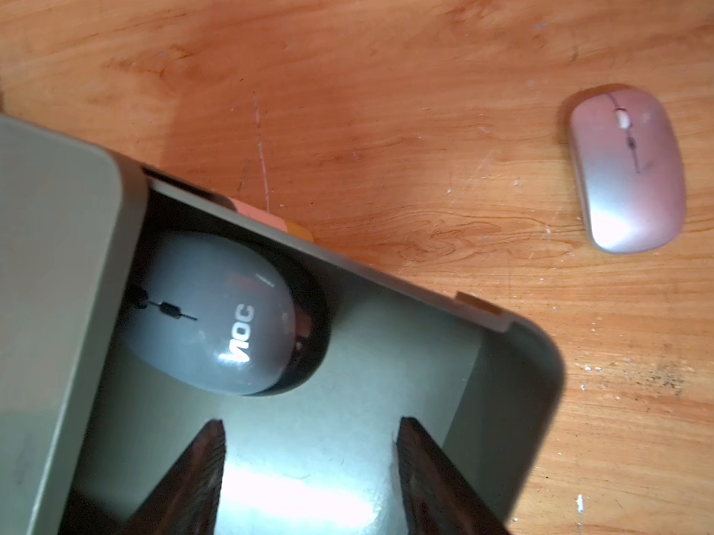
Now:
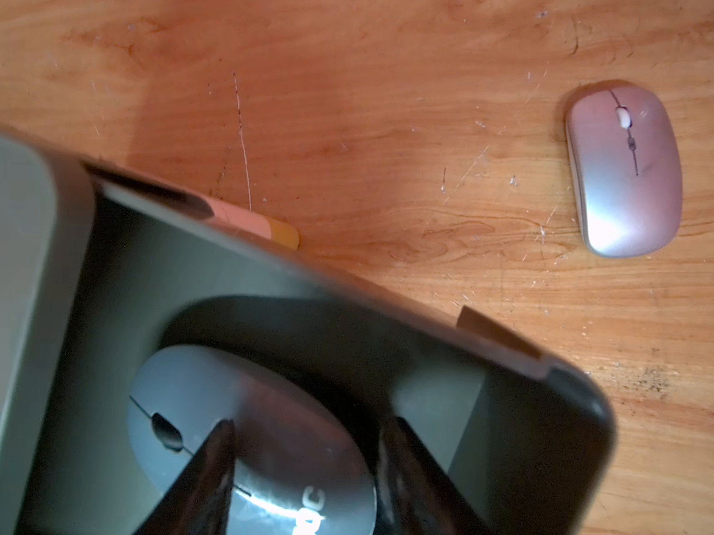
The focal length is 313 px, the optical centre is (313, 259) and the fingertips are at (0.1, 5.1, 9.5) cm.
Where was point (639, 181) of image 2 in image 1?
[640, 178]
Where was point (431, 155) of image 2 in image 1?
[437, 160]
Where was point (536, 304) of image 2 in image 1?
[544, 300]
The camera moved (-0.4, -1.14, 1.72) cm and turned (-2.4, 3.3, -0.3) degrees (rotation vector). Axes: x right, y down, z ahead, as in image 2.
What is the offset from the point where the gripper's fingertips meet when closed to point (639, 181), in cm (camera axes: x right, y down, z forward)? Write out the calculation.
Same point in image 1: (640, 178)
Lens distortion: small
With the camera's turn undone = (640, 178) rotated by (2.4, -3.3, 0.3) degrees = (608, 170)
Parallax in x = 608 - 639 = -31 px
Pixels from centre = 608 - 313 = 295 px
Depth = (focal length * move right - pixels from centre * move ahead) / parallax = (313 * (-0.4) - 295 * 1.72) / (-31) = (-125.2 - 507.4) / (-31) = -632.6 / (-31) = 20.4 cm
Right of the camera ~ 21.3 cm
Down from the camera ~ -4.8 cm
Offset = (right, down, depth) - fingertips = (21.3, -4.8, 20.4) - (0.1, 5.1, 9.5) = (21.2, -9.9, 10.9) cm
Between the fingers? no
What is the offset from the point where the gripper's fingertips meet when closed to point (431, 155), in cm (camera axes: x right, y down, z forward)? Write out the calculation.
Same point in image 1: (437, 160)
Lens distortion: small
With the camera's turn undone = (437, 160) rotated by (2.4, -3.3, 0.3) degrees = (419, 148)
Parallax in x = 419 - 431 = -12 px
Pixels from centre = 419 - 313 = 106 px
Depth = (focal length * move right - pixels from centre * move ahead) / parallax = (313 * (-0.4) - 106 * 1.72) / (-12) = (-125.2 - 182.32) / (-12) = -307.52 / (-12) = 25.6 cm
Right of the camera ~ 9.7 cm
Down from the camera ~ -8.0 cm
Offset = (right, down, depth) - fingertips = (9.7, -8.0, 25.6) - (0.1, 5.1, 9.5) = (9.6, -13.1, 16.1) cm
Between the fingers? no
